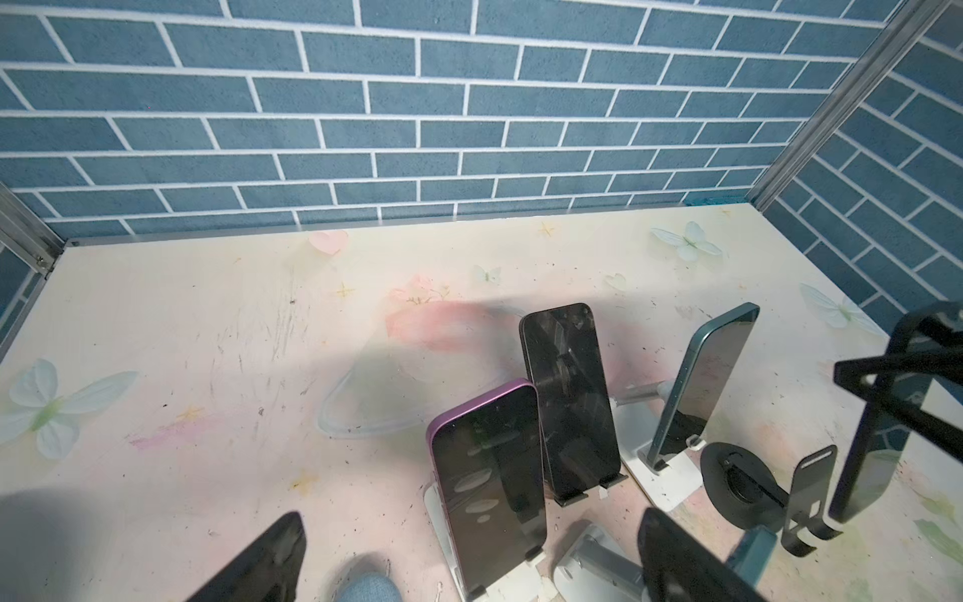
[request] Is it true that the purple phone at column 483, row 437 is closer to the camera than the black phone at column 559, row 341?
(A) yes
(B) no
[reply] A
[request] After a left-right mirror of this image, would the part of the white stand at column 670, row 485 sit in the left or right half?
(A) left
(B) right
[reply] A
